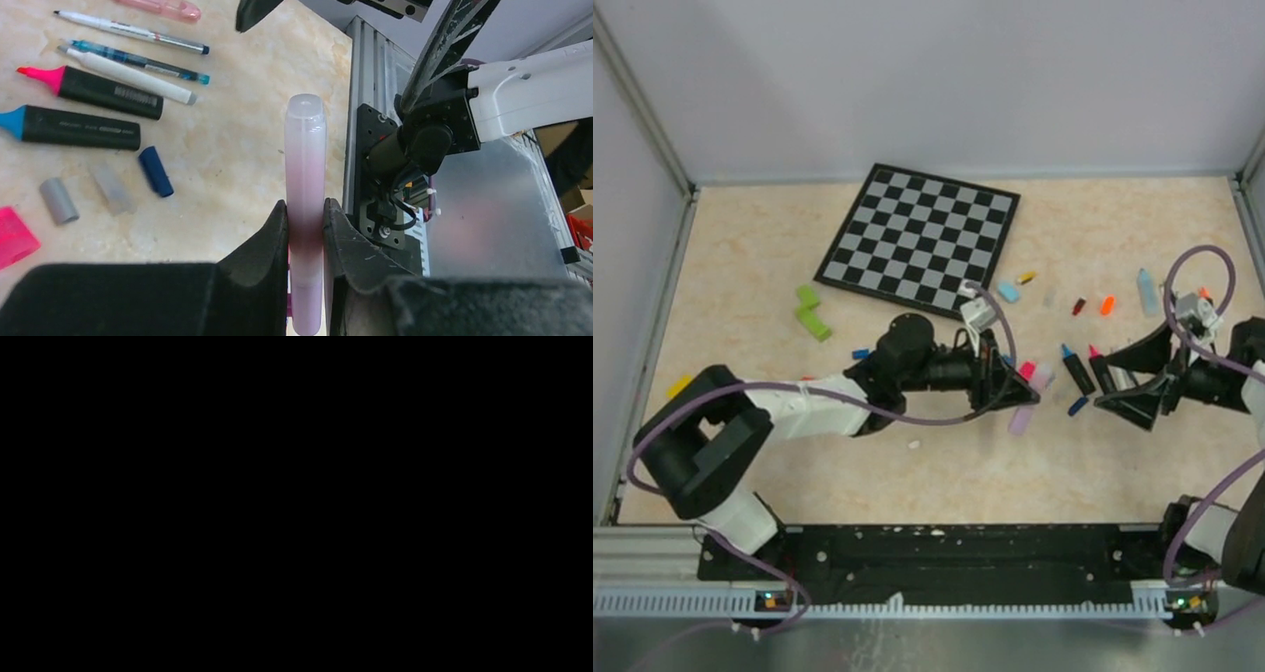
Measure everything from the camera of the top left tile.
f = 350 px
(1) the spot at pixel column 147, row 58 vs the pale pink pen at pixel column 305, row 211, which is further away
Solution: The spot at pixel column 147, row 58.
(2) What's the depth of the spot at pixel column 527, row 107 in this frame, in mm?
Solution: 289 mm.
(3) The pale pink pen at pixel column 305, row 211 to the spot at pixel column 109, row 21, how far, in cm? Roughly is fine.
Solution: 29 cm.
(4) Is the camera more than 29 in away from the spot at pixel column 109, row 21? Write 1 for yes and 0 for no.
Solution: 0
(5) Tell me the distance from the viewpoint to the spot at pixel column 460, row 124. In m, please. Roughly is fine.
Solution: 0.31 m.
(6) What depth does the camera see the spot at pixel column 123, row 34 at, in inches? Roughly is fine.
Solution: 13 in.
